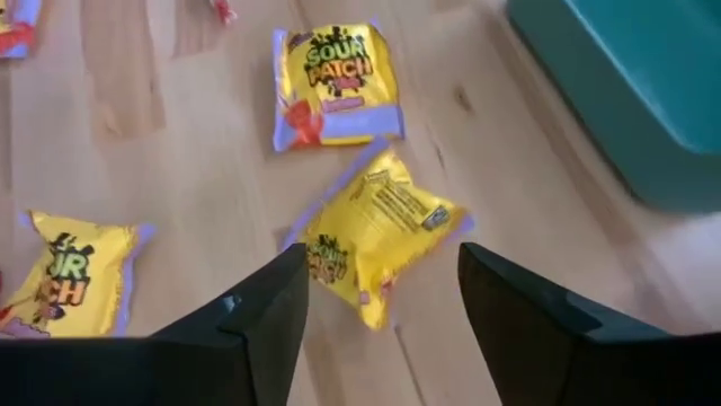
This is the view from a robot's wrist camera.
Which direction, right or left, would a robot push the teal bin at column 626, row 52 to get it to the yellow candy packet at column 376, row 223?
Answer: left
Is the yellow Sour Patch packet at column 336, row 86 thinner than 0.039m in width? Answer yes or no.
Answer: No.
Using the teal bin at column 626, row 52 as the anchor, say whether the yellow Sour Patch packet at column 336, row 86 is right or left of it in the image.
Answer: left
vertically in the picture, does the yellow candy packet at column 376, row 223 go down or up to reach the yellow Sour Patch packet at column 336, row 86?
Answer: up
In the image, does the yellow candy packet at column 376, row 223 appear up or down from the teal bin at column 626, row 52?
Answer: down
